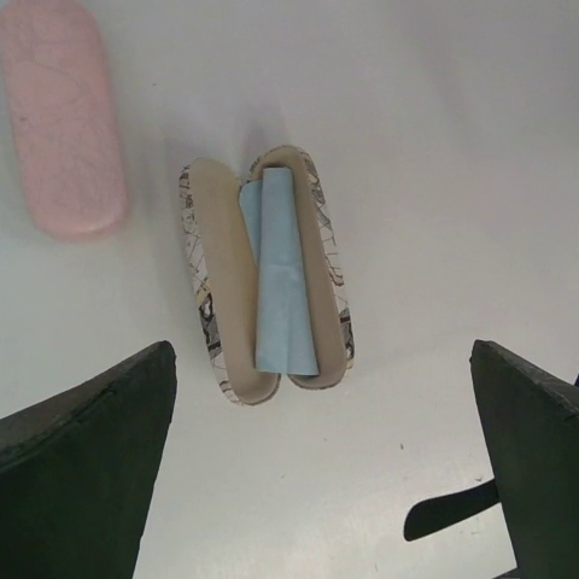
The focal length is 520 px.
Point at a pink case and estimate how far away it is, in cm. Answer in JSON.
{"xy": [47, 30], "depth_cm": 32.0}
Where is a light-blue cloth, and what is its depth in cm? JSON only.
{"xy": [286, 355], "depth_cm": 34.4}
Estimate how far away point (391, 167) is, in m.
0.392
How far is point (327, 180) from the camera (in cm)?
38.2
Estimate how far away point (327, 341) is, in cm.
33.2
